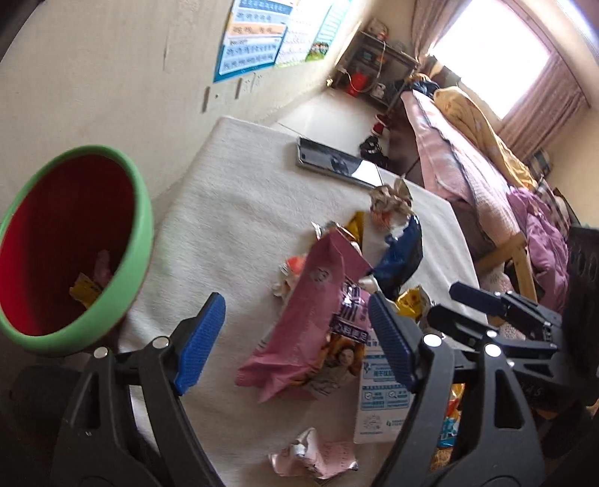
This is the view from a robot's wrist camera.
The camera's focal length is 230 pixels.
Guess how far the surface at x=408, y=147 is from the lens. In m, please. Its depth is about 1.068 m.
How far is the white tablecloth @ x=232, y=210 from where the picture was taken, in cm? The depth is 25.1 cm.
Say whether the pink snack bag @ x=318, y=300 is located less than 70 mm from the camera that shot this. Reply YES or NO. NO
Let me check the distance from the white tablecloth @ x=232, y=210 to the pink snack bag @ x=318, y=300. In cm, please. It's about 14.9 cm.
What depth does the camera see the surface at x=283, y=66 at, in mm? The surface at x=283, y=66 sits about 858 mm away.
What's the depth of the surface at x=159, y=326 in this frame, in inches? About 6.3 in from the camera.
